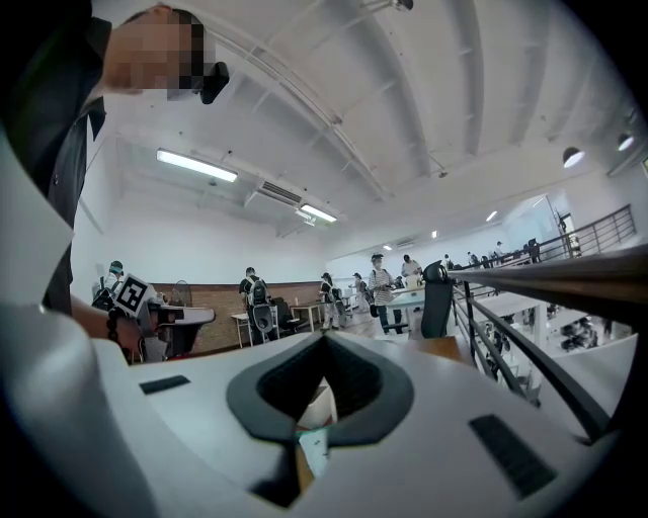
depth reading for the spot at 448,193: 3.03 meters
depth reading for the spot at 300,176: 2.94 meters
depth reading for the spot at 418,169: 3.17 meters
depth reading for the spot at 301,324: 3.38 meters
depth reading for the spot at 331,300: 3.80 meters
